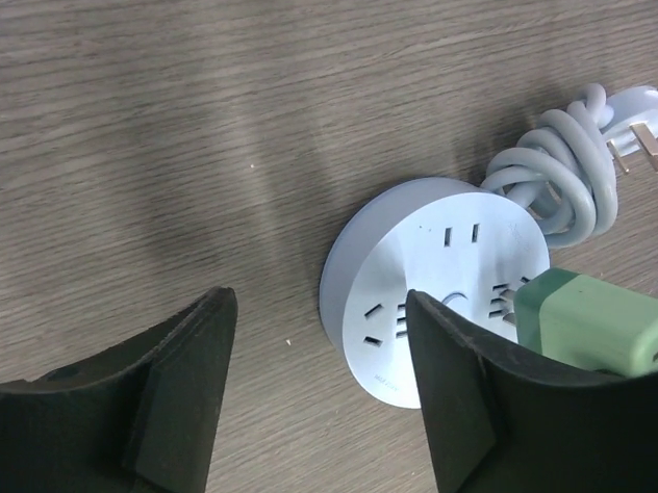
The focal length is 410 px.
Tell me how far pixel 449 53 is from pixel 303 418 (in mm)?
178

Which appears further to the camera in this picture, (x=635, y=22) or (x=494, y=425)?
(x=635, y=22)

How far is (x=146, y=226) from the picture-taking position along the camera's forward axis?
0.15 metres

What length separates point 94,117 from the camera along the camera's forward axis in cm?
13.1

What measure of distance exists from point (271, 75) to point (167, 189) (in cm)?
5.6

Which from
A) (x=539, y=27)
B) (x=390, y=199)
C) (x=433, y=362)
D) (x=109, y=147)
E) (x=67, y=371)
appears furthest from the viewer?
(x=539, y=27)

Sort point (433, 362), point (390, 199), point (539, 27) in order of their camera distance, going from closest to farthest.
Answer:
1. point (433, 362)
2. point (390, 199)
3. point (539, 27)

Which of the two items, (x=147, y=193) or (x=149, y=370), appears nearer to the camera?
(x=149, y=370)

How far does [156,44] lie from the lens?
0.434ft

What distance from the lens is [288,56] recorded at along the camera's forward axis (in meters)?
0.15

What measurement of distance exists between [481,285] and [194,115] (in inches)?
5.12

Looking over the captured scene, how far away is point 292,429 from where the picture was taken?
0.19 metres

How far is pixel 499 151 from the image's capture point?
0.20 meters

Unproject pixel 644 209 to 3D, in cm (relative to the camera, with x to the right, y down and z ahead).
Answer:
(19.9, -2.3, 25.5)

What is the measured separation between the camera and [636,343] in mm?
117

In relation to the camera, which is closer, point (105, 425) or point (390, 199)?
point (105, 425)

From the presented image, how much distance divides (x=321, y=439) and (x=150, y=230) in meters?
0.13

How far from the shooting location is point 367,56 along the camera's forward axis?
6.31 inches

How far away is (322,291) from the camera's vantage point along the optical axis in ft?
0.57

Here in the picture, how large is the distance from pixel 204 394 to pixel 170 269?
60 millimetres

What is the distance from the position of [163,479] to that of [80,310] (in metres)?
0.09

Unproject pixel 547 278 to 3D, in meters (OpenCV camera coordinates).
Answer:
(0.080, 0.012, 0.149)

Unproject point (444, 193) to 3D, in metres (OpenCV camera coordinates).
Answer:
(0.044, -0.020, 0.157)
